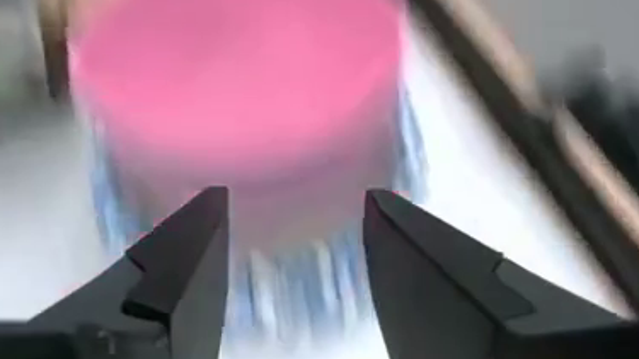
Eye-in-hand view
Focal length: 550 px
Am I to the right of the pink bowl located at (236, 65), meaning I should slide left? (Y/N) Y
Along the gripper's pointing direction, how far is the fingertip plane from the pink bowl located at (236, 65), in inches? 6.1 in
